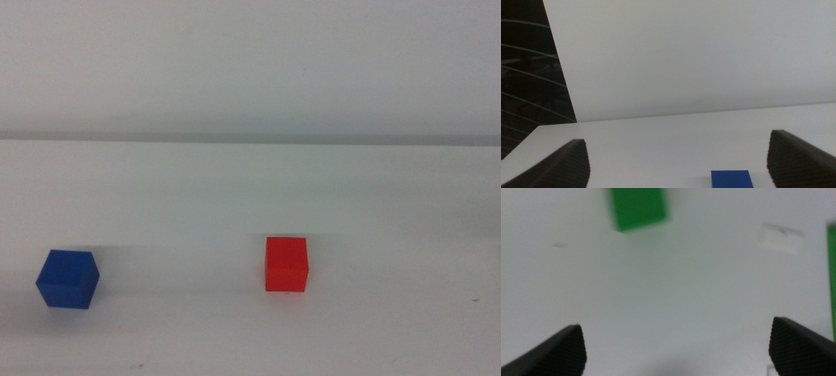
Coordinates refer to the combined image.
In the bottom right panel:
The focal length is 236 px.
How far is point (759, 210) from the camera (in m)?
0.27
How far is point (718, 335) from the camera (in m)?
0.29
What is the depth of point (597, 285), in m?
0.27
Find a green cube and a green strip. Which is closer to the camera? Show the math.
Green cube: at (638, 208), depth: about 21.5 cm
Green strip: at (832, 276), depth: about 28.8 cm
Comparison: 21.5 < 28.8
Closer: green cube
